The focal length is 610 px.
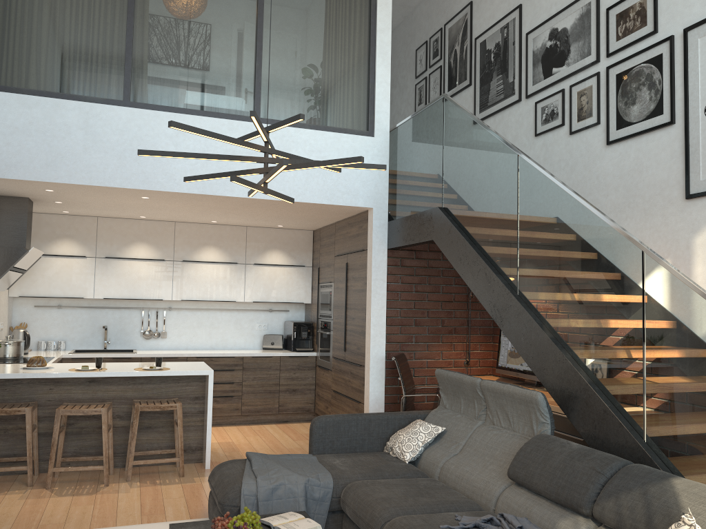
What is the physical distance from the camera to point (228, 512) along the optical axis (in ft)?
9.41

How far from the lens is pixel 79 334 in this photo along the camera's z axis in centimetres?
720

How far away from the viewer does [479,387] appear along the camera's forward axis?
405 centimetres

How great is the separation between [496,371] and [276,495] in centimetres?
303

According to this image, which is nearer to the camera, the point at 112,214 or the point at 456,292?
the point at 456,292

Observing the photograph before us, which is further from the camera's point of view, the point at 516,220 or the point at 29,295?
the point at 29,295

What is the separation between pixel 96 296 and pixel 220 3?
3.54 meters

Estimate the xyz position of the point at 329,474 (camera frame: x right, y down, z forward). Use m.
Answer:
(-0.14, 1.28, 3.72)

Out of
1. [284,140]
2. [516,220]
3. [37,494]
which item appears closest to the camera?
[516,220]

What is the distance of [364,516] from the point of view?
3242 mm

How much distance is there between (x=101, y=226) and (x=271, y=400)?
9.36 feet

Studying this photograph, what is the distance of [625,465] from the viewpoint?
2812 mm

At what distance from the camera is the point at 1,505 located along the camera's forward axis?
14.0ft

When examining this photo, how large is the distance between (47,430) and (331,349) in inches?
119

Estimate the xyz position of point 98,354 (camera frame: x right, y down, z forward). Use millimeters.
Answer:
(-2796, 987, 6710)

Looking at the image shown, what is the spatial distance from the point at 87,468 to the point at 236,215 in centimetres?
298

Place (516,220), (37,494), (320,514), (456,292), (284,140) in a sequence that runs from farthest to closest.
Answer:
1. (456,292)
2. (284,140)
3. (37,494)
4. (516,220)
5. (320,514)

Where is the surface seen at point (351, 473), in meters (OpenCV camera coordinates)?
(-0.01, 1.30, 3.78)

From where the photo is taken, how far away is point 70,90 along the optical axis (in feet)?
16.9

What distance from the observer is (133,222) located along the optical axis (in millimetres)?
7173

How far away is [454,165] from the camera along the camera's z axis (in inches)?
192

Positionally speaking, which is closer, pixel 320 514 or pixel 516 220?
pixel 320 514

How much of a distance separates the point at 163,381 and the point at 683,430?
4.16 m
